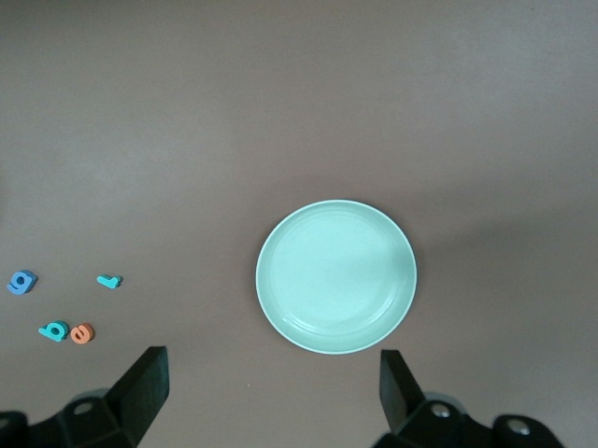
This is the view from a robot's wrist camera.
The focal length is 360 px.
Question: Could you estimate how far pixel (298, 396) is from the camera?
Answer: About 49.9cm.

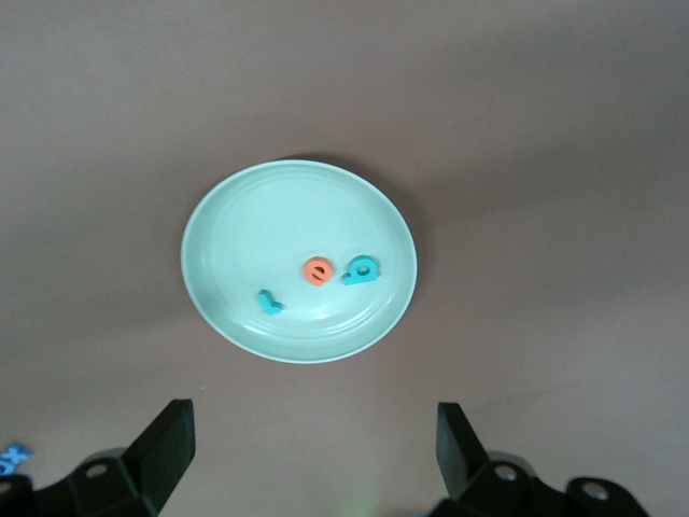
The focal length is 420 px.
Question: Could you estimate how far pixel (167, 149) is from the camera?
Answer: About 32.6cm.

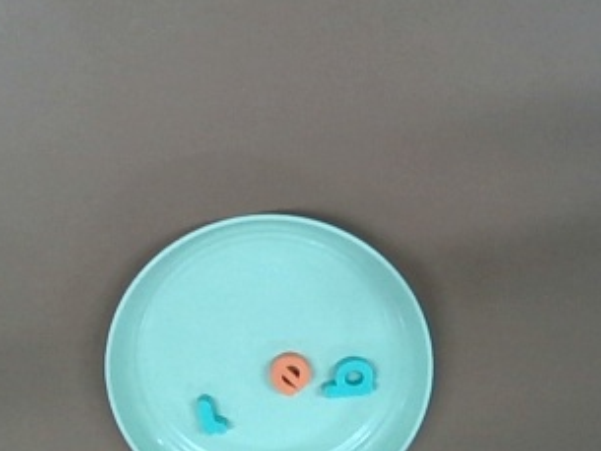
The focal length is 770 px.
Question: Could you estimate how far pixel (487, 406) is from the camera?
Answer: About 49.8cm.

